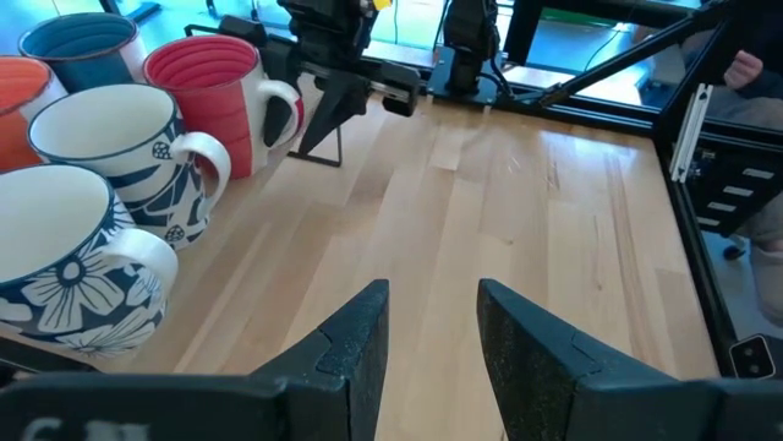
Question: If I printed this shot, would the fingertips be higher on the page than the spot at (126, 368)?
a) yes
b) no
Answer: a)

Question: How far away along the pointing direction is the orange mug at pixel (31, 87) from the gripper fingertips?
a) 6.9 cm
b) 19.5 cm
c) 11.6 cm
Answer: b)

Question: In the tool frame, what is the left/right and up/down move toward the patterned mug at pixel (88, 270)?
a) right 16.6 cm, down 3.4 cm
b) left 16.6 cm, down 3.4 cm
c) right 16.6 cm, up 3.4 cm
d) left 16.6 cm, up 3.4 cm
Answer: b)

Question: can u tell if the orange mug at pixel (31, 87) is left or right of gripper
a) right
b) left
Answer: b)

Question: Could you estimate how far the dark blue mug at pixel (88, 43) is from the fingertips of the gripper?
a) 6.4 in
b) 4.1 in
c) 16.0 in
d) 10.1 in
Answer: c)

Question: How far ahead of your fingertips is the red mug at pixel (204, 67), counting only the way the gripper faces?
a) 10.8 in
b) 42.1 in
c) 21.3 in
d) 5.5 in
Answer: a)

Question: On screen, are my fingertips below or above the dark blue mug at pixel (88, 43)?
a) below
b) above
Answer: a)

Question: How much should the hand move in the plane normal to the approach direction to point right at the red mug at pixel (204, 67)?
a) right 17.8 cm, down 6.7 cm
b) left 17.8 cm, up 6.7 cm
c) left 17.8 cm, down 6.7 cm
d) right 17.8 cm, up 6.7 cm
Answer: b)

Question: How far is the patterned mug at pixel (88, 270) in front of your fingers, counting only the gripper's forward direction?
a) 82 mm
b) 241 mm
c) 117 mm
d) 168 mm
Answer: a)

